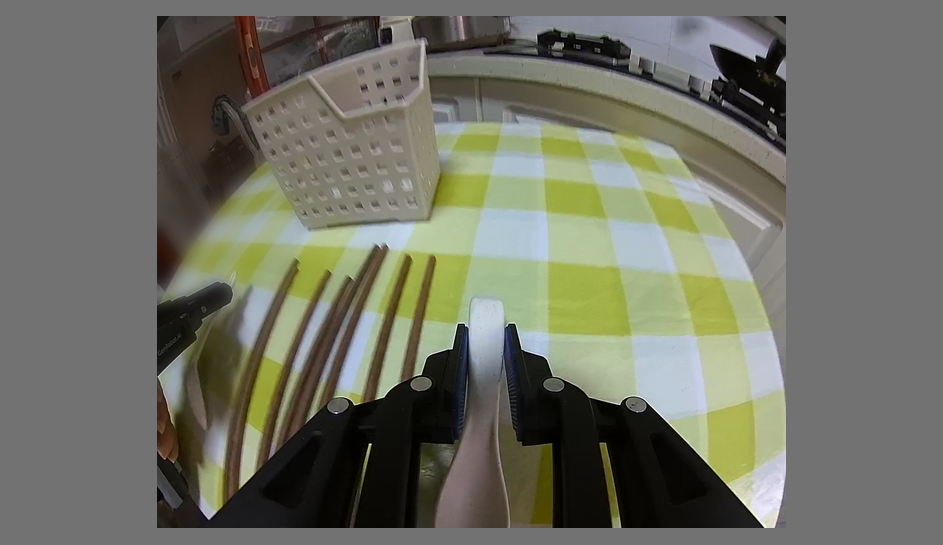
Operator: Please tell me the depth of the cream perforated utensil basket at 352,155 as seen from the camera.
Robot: 177 mm or so.
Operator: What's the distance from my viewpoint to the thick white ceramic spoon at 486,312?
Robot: Roughly 127 mm.
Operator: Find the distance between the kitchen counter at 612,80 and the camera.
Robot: I'd say 294 mm.
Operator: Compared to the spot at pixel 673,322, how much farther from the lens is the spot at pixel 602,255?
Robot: About 44 mm further away.
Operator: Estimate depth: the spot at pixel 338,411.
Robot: The spot at pixel 338,411 sits about 64 mm away.
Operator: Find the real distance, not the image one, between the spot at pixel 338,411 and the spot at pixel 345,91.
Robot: 265 mm
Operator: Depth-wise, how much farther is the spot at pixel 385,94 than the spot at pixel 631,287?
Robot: About 31 mm further away.
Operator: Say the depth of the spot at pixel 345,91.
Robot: Roughly 195 mm from the viewpoint.
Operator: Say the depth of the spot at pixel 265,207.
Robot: The depth is 297 mm.
